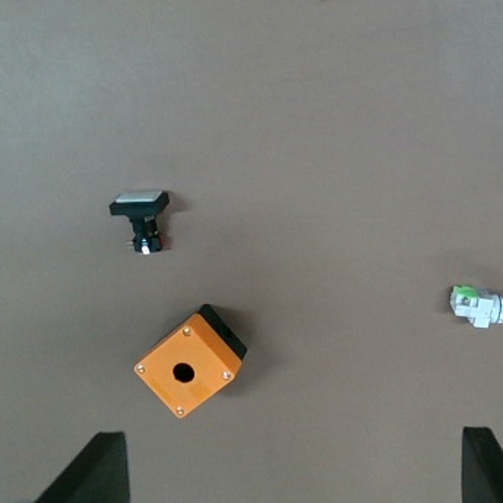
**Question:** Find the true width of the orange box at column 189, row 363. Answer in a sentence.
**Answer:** Edge to edge, the orange box at column 189, row 363 spans 9.5 cm.

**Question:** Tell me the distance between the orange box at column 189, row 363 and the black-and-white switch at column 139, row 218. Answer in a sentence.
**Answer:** Between the orange box at column 189, row 363 and the black-and-white switch at column 139, row 218, the distance is 15.1 cm.

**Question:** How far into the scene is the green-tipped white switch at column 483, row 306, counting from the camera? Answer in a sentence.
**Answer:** The green-tipped white switch at column 483, row 306 sits 55.1 cm from the camera.

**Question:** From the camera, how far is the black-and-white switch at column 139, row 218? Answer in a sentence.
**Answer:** The black-and-white switch at column 139, row 218 lies at roughly 56.1 cm from the camera.

